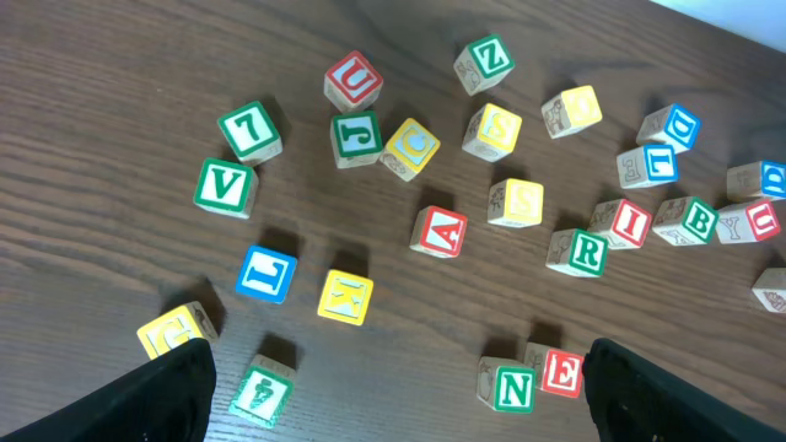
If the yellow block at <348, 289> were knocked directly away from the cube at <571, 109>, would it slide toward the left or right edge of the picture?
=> Left
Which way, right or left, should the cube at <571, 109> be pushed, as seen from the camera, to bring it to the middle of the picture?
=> Left
